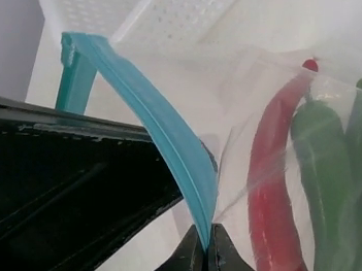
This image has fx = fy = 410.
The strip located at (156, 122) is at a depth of 12.5 centimeters.
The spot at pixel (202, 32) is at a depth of 38.7 centimeters.
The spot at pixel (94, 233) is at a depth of 12.5 centimeters.
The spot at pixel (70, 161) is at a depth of 12.1 centimeters.
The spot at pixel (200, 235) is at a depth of 12.6 centimeters.
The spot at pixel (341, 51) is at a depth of 29.8 centimeters.
